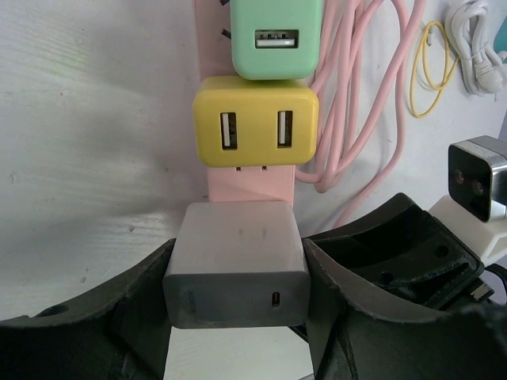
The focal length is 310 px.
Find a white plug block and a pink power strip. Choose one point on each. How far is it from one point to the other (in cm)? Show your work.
White plug block: pixel (238, 252), depth: about 11.9 cm
Pink power strip: pixel (249, 184), depth: about 15.0 cm
Offset across the image: about 2.7 cm
Depth offset = 15.0 - 11.9 = 3.1 cm
Total distance = sqrt(offset across the image^2 + depth offset^2) = sqrt(2.7^2 + 3.1^2) = 4.1 cm
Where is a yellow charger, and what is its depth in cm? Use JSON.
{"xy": [256, 131], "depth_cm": 11.5}
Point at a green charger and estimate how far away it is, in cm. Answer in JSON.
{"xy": [276, 38], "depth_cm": 10.2}
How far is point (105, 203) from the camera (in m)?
0.17
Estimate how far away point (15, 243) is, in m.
0.14
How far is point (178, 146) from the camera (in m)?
0.18
